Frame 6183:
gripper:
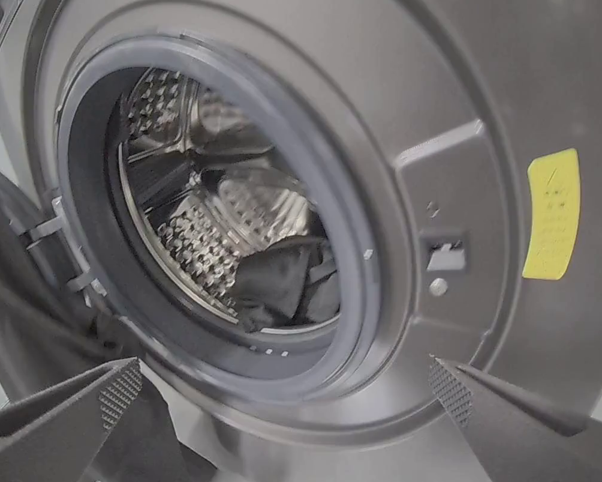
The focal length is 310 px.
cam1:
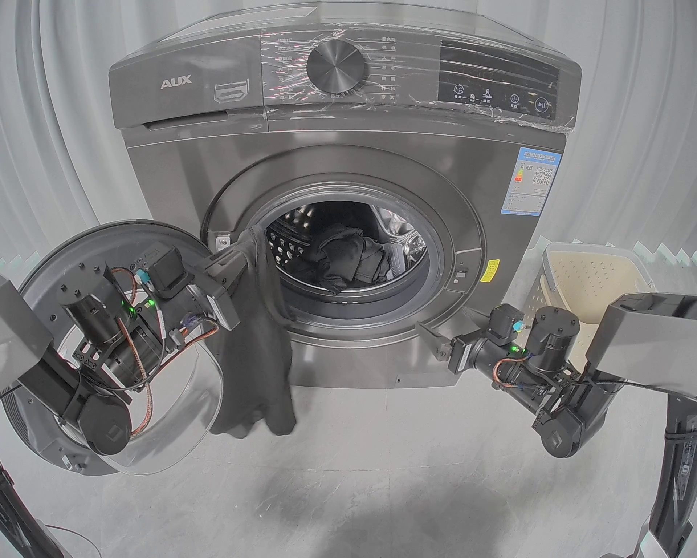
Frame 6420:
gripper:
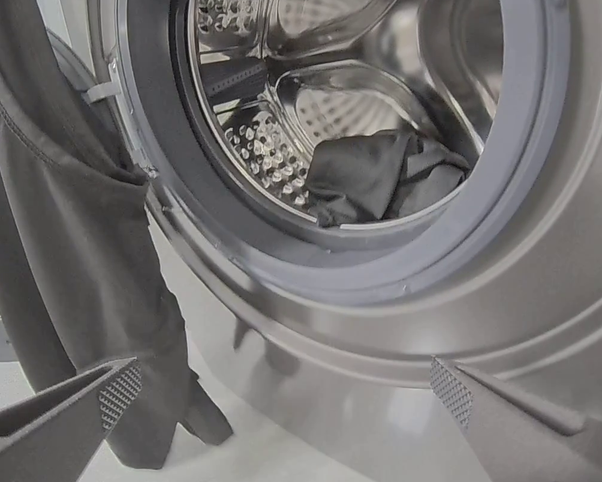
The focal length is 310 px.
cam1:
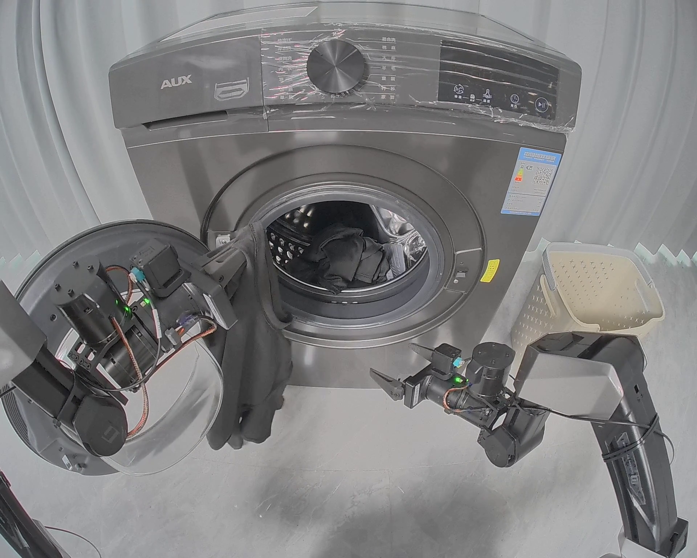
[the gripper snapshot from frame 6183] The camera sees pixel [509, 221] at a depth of 0.121 metres.
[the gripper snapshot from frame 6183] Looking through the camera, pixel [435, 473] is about 0.240 metres away.
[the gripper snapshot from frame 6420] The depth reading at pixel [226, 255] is 0.284 metres.
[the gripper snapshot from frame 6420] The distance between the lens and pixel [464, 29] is 0.295 metres.
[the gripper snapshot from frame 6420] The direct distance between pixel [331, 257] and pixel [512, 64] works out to 0.190 metres.
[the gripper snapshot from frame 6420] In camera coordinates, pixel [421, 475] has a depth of 0.268 metres.
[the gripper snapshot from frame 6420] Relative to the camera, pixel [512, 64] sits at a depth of 0.090 metres.
